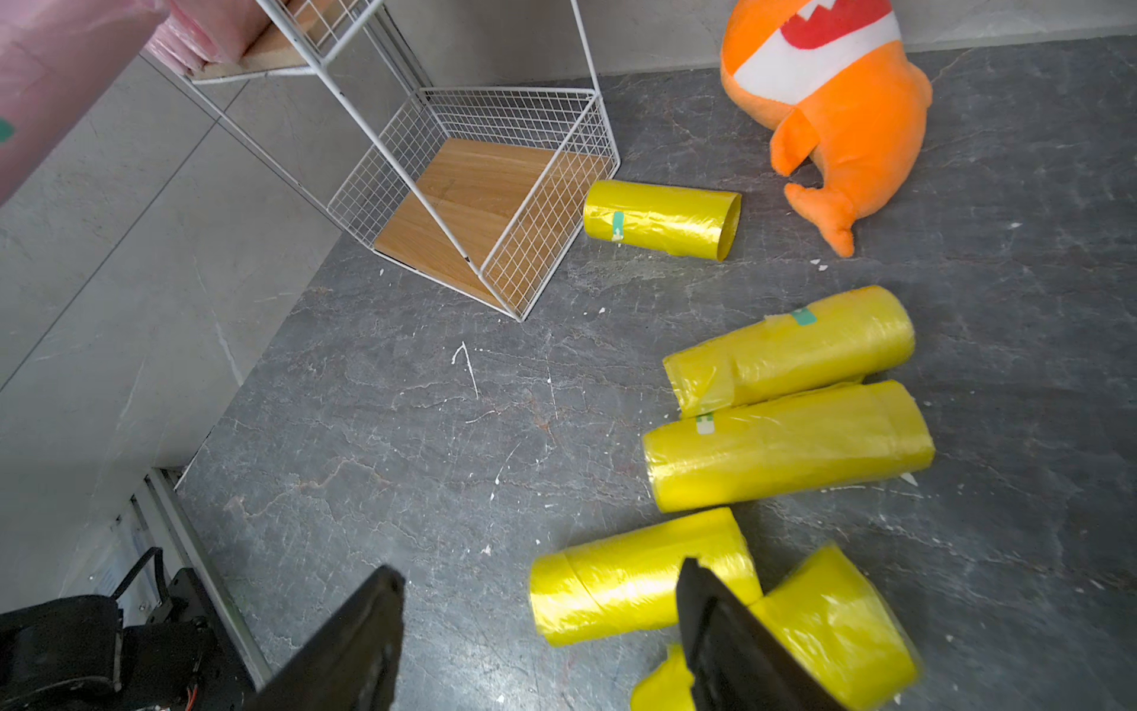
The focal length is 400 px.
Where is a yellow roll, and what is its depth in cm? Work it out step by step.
Pixel: (681, 220)
Edge pixels: (583, 212), (736, 227)
Size in the image = √((736 - 583)² + (227 - 212)²) = 154 px
Real size ≈ 13.2 cm
Distance from the camera = focal length · real size / size in the image = 400 · 13.2 / 154 = 34.3 cm
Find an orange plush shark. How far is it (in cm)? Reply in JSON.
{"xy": [819, 72], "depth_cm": 28.9}
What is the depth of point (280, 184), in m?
0.615
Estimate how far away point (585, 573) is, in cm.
24.4
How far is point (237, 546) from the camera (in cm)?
44.4
